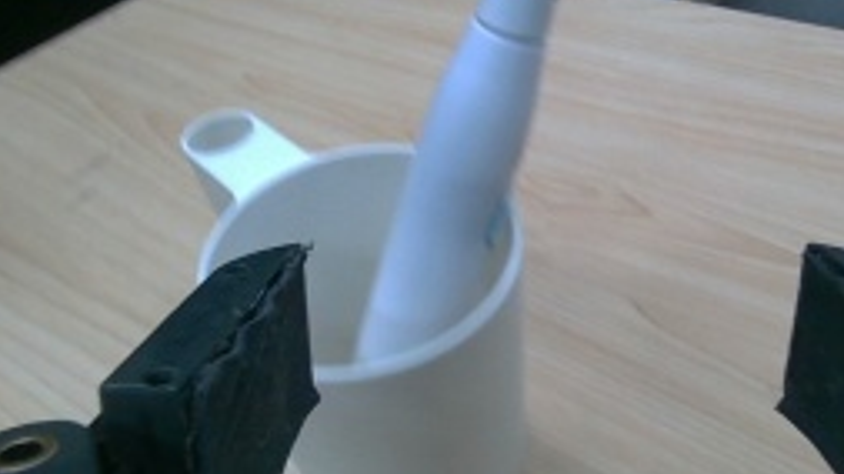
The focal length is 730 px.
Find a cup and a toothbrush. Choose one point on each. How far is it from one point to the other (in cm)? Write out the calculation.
Cup: pixel (415, 435), depth ≈ 16.7 cm
Toothbrush: pixel (458, 185), depth ≈ 16.2 cm
Offset in the image plane ≈ 5.8 cm
Depth offset = 16.7 − 16.2 = 0.5 cm
Distance = √(offset in the image plane² + depth offset²) = √(5.8² + 0.5²) = 5.8 cm
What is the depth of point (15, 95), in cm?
43.3
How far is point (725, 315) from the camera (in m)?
0.269
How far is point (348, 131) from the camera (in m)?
0.374
